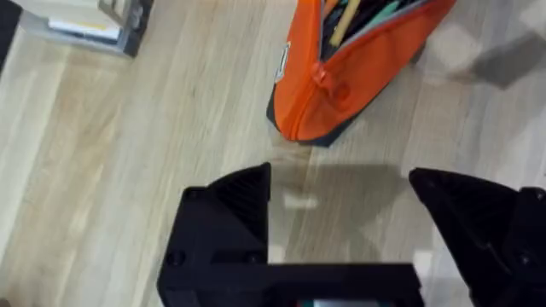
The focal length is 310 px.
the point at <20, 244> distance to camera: 369 millimeters
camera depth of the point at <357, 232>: 315 millimeters
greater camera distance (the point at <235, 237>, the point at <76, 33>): The point at <76, 33>
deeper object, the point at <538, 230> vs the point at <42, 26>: The point at <42, 26>
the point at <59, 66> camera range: 390 millimeters
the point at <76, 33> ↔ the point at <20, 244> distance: 256 millimeters
